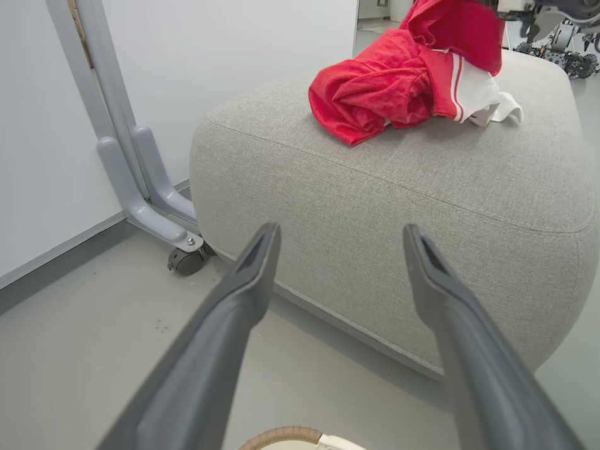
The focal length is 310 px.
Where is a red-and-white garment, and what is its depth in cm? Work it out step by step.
Pixel: (383, 95)
Edge pixels: (311, 83), (502, 57)
Span in the image = sqrt((502 - 311)**2 + (83 - 57)**2) = 193 px
Real span ~ 22.5 cm
Distance from the camera = focal length * real span / span in the image = 310 * 22.5 / 193 = 36.1 cm
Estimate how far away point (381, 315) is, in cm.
41.6
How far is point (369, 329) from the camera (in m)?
0.451
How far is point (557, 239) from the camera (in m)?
0.300
